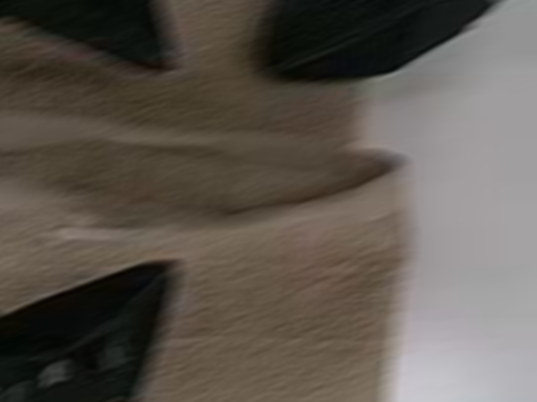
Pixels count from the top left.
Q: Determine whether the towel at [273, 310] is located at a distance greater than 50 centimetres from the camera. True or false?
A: False.
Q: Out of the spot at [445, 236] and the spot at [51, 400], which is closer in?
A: The spot at [51, 400].
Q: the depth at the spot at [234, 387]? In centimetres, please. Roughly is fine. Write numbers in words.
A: Twenty-four centimetres.
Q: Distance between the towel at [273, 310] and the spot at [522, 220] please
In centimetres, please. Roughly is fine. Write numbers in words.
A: Sixteen centimetres.
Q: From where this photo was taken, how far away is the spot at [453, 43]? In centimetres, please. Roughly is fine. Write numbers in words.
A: Twenty-six centimetres.
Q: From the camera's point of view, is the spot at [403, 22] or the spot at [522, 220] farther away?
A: The spot at [522, 220].
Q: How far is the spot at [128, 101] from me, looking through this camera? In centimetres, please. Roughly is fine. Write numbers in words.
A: Twenty-two centimetres.
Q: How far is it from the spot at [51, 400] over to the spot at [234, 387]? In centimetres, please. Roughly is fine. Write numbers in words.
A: Ten centimetres.
